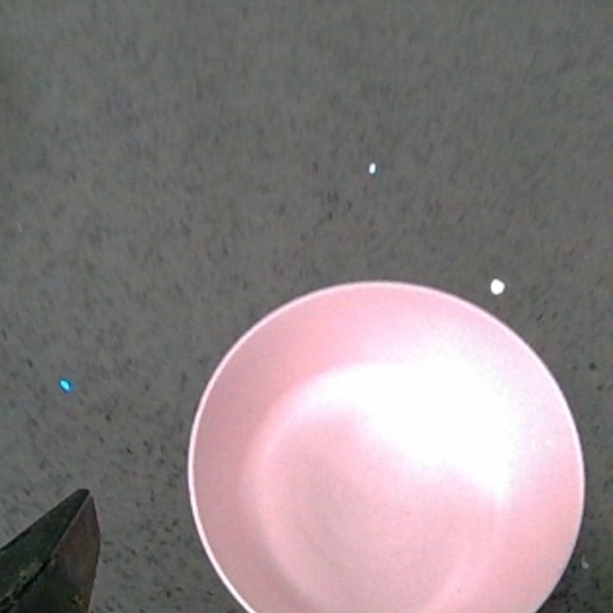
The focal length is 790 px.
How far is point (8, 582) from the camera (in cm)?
8.0
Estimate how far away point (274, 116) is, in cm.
33.9
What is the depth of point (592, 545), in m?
0.27
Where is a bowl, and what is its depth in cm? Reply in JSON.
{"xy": [386, 464], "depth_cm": 27.7}
